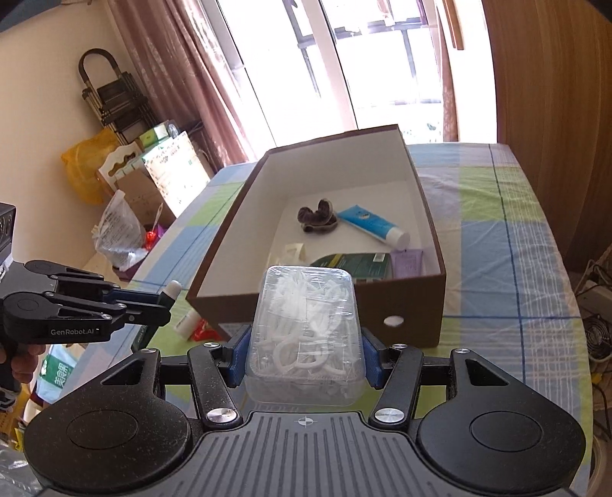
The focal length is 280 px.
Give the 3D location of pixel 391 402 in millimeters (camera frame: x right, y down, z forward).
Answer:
(21, 34, 63)

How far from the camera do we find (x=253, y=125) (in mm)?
1685

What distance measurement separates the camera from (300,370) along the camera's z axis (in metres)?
0.108

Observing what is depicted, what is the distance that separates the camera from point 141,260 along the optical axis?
108.2 cm

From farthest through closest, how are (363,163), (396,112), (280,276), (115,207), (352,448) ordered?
(396,112)
(115,207)
(363,163)
(280,276)
(352,448)

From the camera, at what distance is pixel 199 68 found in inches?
50.32

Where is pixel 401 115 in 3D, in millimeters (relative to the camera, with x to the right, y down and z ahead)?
(702, -1091, 1810)

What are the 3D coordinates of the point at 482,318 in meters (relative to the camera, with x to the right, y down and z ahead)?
(0.200, 0.061, 0.276)

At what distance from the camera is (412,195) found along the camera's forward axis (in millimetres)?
407

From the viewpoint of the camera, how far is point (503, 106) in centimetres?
44.2

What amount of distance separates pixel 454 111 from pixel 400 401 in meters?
1.479

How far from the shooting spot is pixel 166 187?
1.216 metres

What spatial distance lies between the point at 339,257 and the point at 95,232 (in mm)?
1205

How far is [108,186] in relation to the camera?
1244 mm

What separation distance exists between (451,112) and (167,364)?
150.3 cm

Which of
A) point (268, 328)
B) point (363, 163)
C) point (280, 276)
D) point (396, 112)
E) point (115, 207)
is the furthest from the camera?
point (396, 112)

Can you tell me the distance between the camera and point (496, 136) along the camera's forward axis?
504mm

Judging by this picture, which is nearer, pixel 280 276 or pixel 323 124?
pixel 280 276

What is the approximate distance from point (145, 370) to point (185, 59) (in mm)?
1783

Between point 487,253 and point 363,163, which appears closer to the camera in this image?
point 487,253

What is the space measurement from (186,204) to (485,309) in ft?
4.568

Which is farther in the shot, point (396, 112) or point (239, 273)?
point (396, 112)

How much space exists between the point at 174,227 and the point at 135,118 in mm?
1595
